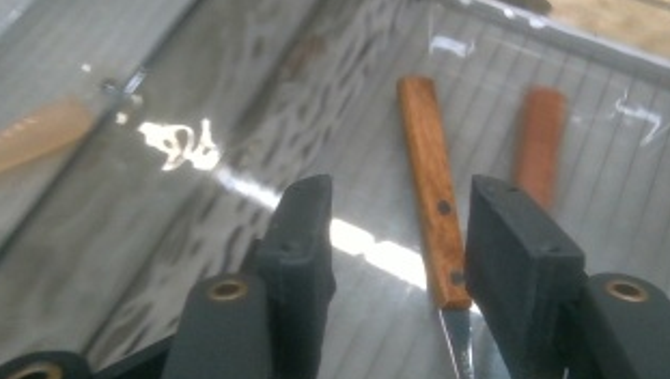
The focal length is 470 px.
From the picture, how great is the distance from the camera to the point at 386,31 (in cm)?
22.3

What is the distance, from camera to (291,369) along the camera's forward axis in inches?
3.06

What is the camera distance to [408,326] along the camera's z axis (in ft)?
0.589

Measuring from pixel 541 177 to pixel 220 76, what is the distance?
0.437 feet

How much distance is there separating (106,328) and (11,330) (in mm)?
44

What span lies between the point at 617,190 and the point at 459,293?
0.272ft

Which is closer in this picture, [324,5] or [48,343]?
[48,343]

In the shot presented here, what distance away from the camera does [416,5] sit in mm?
230

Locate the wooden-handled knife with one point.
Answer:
(431, 203)

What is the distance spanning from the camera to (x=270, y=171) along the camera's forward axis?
0.665 feet

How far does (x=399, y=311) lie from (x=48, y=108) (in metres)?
0.175

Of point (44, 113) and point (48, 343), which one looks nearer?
point (48, 343)

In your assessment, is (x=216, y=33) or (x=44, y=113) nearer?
(x=216, y=33)

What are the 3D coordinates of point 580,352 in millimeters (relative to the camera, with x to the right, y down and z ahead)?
(36, 24, 67)

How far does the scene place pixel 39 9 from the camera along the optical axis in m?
0.253

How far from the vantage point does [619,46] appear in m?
0.208

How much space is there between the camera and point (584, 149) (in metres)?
0.196

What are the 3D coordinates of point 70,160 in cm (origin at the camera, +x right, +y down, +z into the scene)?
(-7.3, -0.8, 13.3)
